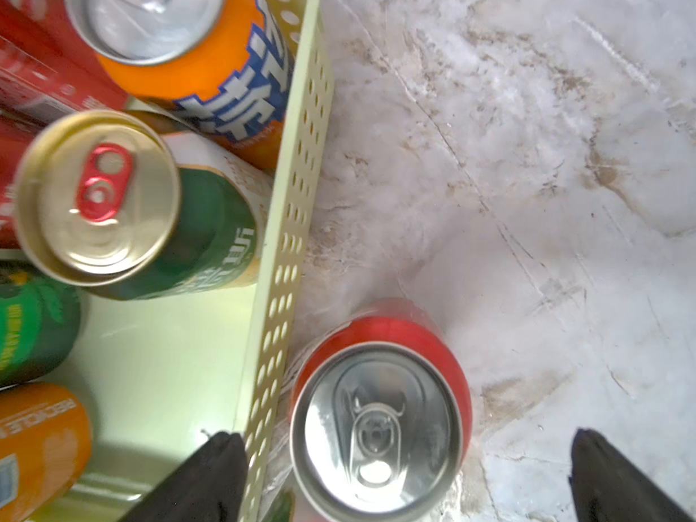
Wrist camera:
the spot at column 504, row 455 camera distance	9 in
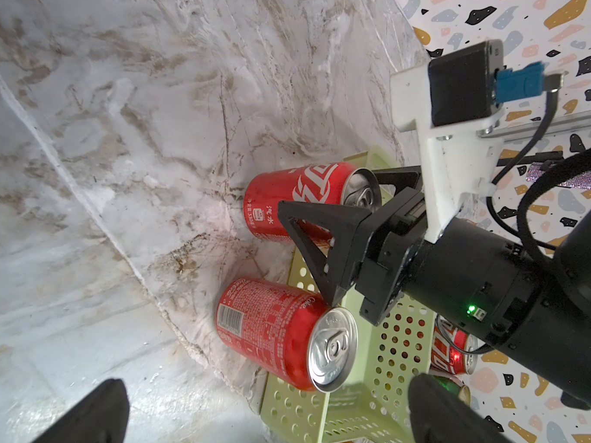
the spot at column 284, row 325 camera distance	8 in
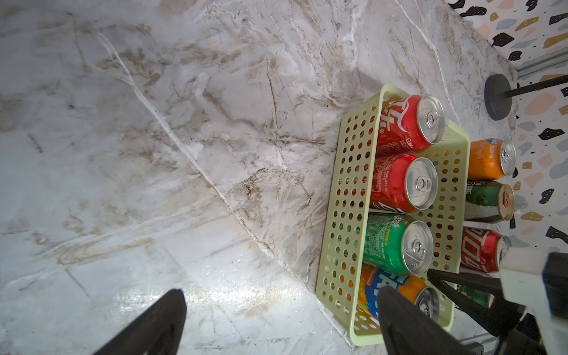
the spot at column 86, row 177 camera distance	8 in
